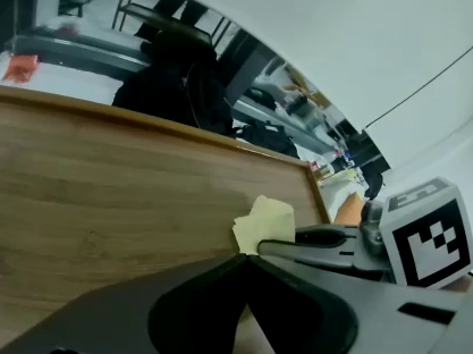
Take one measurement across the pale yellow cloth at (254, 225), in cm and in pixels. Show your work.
True span ≈ 6.8 cm
Edge pixels: (233, 233), (292, 213)
Span in pixels = √((292 - 233)² + (233 - 213)²) = 62 px
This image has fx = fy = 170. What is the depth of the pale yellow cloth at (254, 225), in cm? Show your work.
Distance from the camera = focal length · true span / span in pixels = 170 · 6.8 / 62 = 18.6 cm
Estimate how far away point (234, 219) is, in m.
0.193
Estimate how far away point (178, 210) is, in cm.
15.8
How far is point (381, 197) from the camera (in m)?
2.075
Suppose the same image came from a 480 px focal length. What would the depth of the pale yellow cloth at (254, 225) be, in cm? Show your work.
Distance from the camera = focal length · true span / span in pixels = 480 · 6.8 / 62 = 52.6 cm
